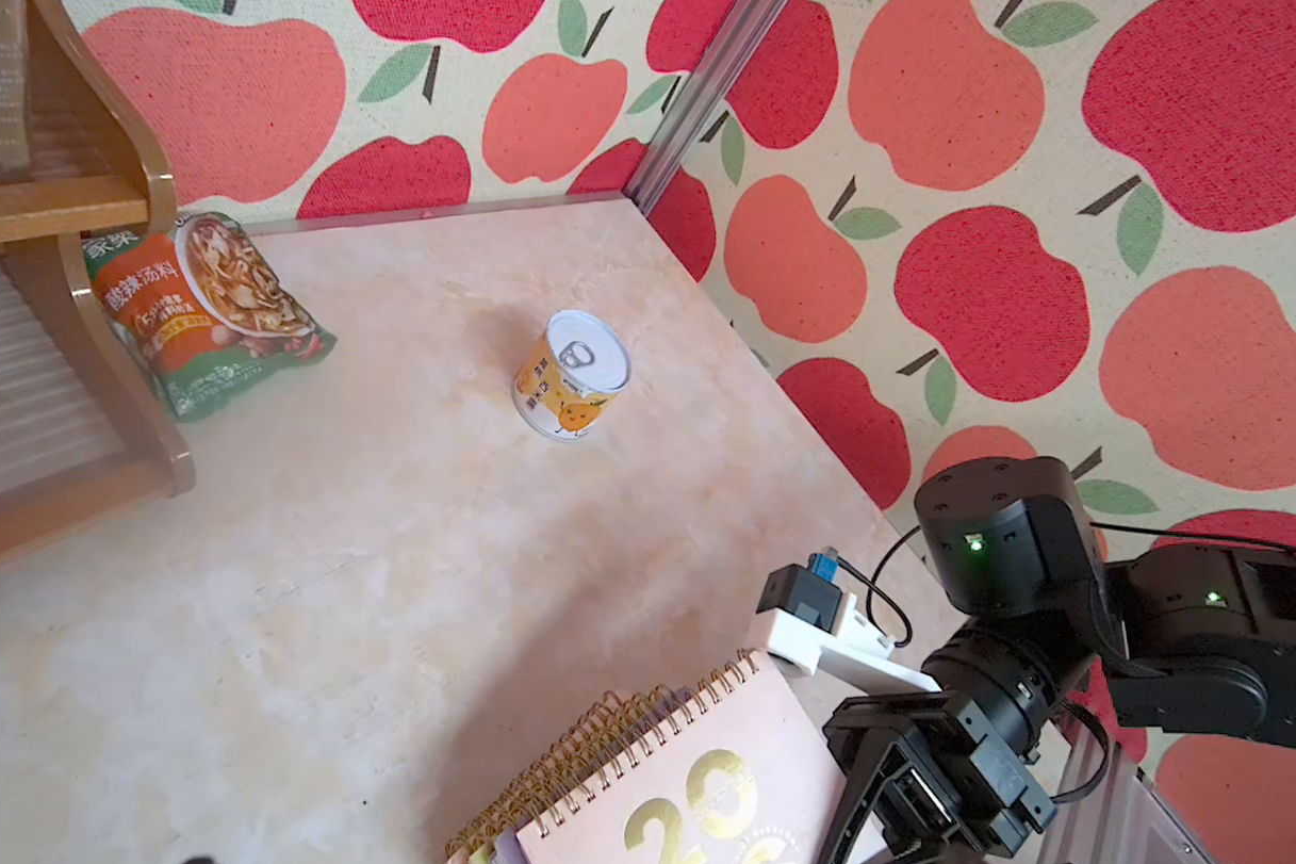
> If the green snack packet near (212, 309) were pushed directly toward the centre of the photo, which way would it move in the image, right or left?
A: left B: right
B: right
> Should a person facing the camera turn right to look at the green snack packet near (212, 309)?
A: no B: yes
B: yes
